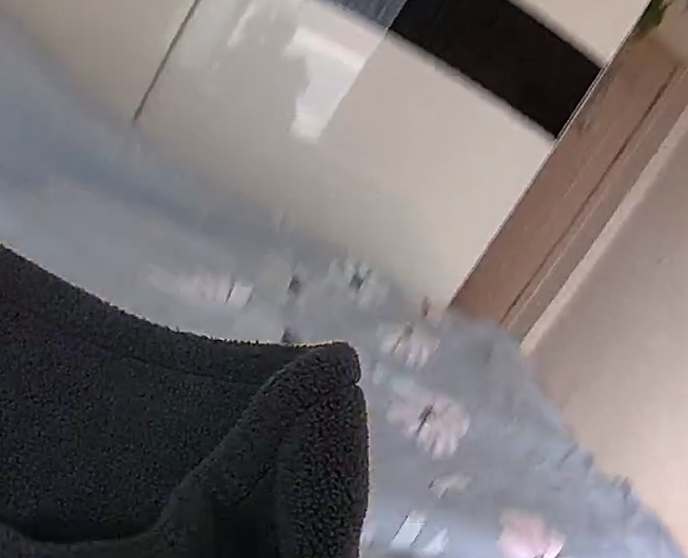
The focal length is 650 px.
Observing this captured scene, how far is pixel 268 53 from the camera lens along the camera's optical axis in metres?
1.622

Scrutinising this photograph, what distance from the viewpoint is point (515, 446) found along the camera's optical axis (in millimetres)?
899

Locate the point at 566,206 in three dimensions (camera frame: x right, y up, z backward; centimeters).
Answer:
(120.7, 43.3, -340.9)

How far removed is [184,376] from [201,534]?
38mm

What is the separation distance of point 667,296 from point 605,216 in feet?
2.555

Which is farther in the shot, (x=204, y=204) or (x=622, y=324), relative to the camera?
(x=622, y=324)

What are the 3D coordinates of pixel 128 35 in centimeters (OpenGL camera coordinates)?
(-54.3, 66.0, -154.7)

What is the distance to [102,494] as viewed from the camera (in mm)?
142

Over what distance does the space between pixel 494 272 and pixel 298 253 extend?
2435 mm

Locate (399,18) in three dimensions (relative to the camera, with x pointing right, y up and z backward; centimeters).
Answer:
(14.8, 70.3, -162.8)

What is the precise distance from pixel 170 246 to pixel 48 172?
0.243 metres

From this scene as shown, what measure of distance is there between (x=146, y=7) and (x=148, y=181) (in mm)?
733

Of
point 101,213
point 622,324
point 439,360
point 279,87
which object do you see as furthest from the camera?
point 622,324

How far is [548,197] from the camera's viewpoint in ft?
11.165

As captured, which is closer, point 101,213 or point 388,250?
point 101,213

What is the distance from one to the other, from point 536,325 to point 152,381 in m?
3.469

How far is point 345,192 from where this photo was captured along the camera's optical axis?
1.771 metres

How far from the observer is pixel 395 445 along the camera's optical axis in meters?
0.715

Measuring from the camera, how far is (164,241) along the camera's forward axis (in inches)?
37.57

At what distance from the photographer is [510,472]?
31.88 inches

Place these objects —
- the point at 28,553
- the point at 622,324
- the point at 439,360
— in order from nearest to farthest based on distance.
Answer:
1. the point at 28,553
2. the point at 439,360
3. the point at 622,324

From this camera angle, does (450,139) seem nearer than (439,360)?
No

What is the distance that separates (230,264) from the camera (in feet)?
3.306
